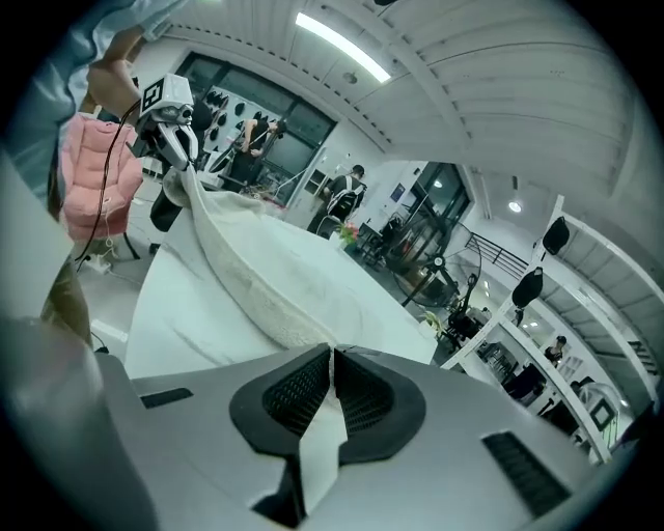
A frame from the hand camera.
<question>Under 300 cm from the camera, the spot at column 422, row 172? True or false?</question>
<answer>False</answer>
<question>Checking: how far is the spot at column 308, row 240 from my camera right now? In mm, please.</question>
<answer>Close to 624 mm.</answer>
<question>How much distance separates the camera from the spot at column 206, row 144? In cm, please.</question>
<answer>198.4 cm, roughly.</answer>
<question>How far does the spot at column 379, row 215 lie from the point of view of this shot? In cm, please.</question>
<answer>It's about 376.1 cm away.</answer>
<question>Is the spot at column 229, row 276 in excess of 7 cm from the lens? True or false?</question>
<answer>True</answer>
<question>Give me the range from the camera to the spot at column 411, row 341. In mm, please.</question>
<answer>The spot at column 411, row 341 sits about 367 mm away.</answer>
